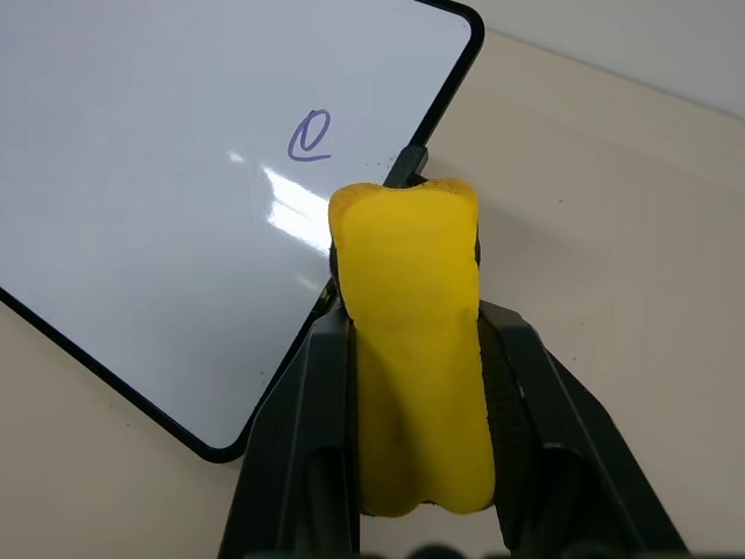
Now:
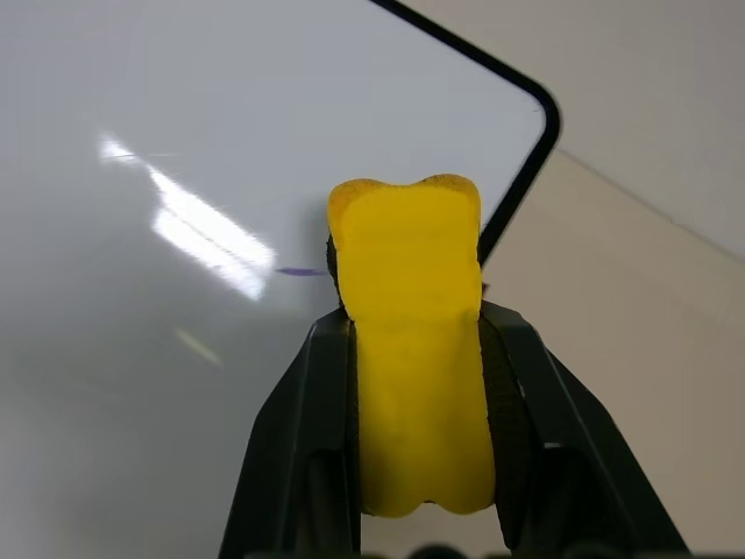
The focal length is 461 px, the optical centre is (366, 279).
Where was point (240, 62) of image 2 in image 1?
[275, 40]
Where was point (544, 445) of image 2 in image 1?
on the gripper
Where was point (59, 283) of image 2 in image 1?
[185, 187]
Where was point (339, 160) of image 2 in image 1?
[339, 89]
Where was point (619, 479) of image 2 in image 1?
on the gripper
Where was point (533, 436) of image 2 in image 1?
on the gripper
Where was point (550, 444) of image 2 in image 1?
on the gripper
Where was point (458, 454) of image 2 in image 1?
moved
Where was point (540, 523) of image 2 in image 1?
on the gripper
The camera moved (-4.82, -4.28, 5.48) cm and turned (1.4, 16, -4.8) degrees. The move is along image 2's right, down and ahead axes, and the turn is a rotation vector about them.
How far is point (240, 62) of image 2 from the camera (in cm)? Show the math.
Same point in image 1: (275, 40)
Lens distortion: small
With the camera's turn undone = (275, 40) rotated by (-1.4, -16, 4.8) degrees = (155, 19)
Disparity in x = 155 - 240 = -85 px
Pixels from centre = 155 - 366 = -211 px
Depth = (focal length * move right - pixels from centre * move ahead) / disparity = (461 * (-4.82) - (-211) * 5.48) / (-85) = (-2222.02 - (-1156.28)) / (-85) = -1065.74 / (-85) = 12.5 cm
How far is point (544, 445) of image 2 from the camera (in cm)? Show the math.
Same point in image 1: it moves with the camera, so can't triangulate
Depth ≈ 6.2 cm
